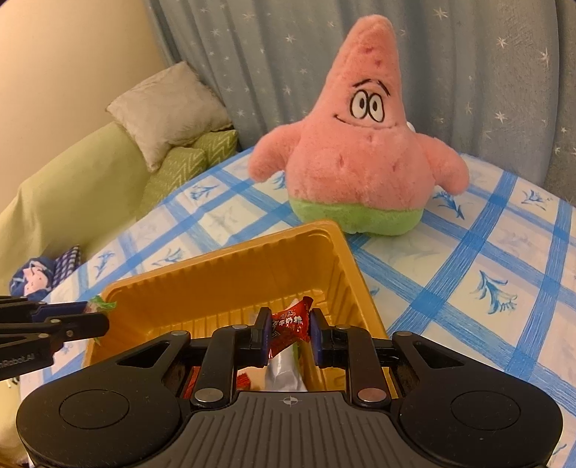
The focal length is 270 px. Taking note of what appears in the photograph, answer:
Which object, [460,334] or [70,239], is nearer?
[460,334]

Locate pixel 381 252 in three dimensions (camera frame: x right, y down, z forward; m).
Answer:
(0.105, 0.021, 0.301)

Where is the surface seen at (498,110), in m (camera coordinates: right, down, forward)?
(0.341, -0.207, 0.323)

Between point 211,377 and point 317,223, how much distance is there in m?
0.205

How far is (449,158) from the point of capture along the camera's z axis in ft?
0.840

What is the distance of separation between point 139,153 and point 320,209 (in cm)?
109.1

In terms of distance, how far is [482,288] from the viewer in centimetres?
23.4

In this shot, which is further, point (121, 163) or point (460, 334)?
point (121, 163)

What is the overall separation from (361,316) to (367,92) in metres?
0.210

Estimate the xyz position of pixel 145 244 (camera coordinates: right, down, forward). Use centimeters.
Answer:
(-23.9, 1.5, 42.5)

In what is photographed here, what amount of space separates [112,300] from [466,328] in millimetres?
369

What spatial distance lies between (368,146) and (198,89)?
112.4cm

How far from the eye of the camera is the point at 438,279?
0.257 metres

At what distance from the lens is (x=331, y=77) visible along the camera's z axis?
10.21 inches

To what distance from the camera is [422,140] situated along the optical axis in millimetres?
255

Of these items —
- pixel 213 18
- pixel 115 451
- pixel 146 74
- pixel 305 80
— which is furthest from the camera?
pixel 146 74

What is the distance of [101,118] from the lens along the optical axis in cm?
107.5

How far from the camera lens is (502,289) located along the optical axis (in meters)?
0.225

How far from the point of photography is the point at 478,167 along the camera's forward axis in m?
0.387

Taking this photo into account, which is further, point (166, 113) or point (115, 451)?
point (166, 113)

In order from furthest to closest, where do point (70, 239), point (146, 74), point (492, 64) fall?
point (146, 74), point (70, 239), point (492, 64)

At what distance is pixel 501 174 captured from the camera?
0.361 m

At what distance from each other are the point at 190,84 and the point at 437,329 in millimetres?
1275
